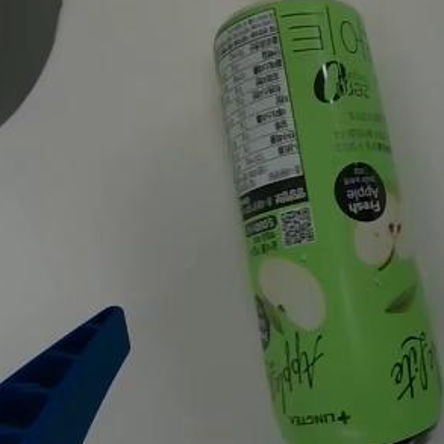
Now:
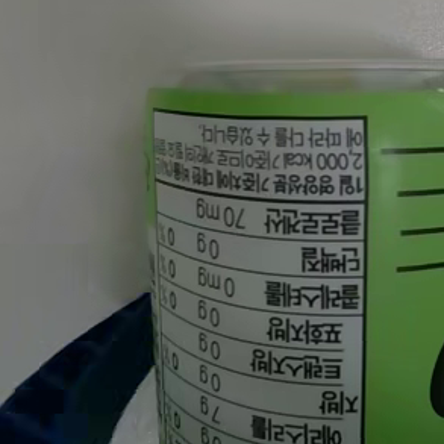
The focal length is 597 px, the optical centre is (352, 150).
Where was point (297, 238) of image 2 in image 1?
[260, 49]
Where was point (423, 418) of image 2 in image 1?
[314, 101]
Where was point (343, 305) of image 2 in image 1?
[277, 66]
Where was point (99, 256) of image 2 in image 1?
[208, 161]
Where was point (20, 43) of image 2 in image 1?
[165, 76]
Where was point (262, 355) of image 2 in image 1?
[256, 92]
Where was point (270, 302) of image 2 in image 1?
[255, 73]
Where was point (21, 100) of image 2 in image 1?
[168, 100]
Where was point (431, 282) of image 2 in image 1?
[306, 55]
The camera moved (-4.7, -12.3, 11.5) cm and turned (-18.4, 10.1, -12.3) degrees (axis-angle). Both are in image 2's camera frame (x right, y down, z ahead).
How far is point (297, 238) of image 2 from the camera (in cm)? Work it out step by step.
In image 1: (260, 49)
Lens distortion: small
Corrected for the turn = (260, 49) rotated by (18.4, -10.1, 12.3) degrees = (180, -210)
Shift in y = -210 - 238 = -448 px
Pixels from centre = -210 - 150 = -360 px
Depth = (focal length × move down - pixels from centre × move ahead) / shift = (597 × (-12.3) - (-360) × 11.5) / (-448) = (-7343.1 - (-4140)) / (-448) = -3203.1 / (-448) = 7.1 cm
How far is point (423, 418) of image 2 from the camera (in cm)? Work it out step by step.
In image 1: (314, 101)
Lens distortion: small
Corrected for the turn = (314, 101) rotated by (18.4, -10.1, 12.3) degrees = (233, -128)
Shift in y = -128 - 418 = -546 px
Pixels from centre = -128 - 150 = -278 px
Depth = (focal length × move down - pixels from centre × move ahead) / shift = (597 × (-12.3) - (-278) × 11.5) / (-546) = (-7343.1 - (-3197)) / (-546) = -4146.1 / (-546) = 7.6 cm
